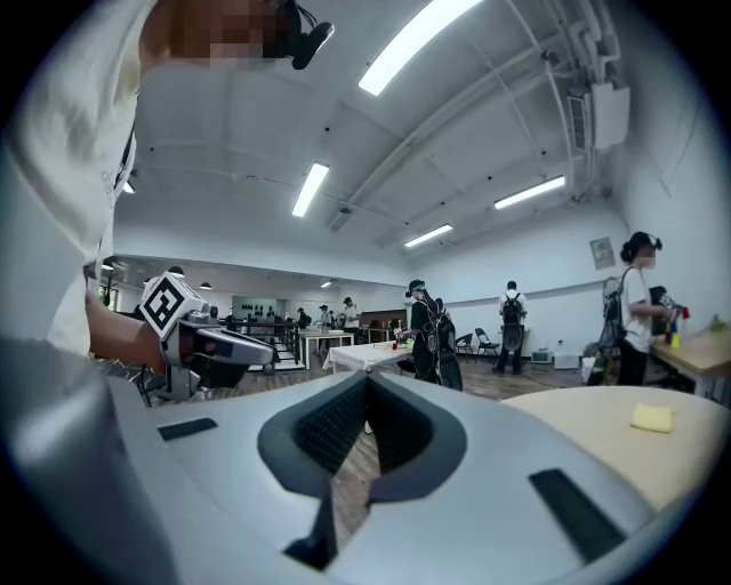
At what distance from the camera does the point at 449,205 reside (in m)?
3.089

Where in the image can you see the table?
[617, 441]

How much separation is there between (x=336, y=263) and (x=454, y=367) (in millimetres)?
3380

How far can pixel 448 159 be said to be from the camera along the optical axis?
7.030 feet

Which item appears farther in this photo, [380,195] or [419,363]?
[380,195]

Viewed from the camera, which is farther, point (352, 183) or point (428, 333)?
point (352, 183)

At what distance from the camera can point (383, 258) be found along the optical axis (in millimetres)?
4905

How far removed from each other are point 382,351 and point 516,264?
3.441 m

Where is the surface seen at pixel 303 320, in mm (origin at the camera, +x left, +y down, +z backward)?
(1781, 860, -4646)

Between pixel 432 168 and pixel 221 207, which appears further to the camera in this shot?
pixel 221 207

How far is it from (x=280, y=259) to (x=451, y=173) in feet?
12.065

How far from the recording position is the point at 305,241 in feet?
12.407

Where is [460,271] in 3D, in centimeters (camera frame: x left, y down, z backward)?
(-241.4, -47.6, -410.0)

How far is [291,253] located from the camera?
3.595 meters

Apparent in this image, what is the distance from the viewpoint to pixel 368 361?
1.409 meters

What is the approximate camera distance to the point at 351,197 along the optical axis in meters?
3.131

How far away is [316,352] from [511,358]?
487.0 cm

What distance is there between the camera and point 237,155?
199.3 cm
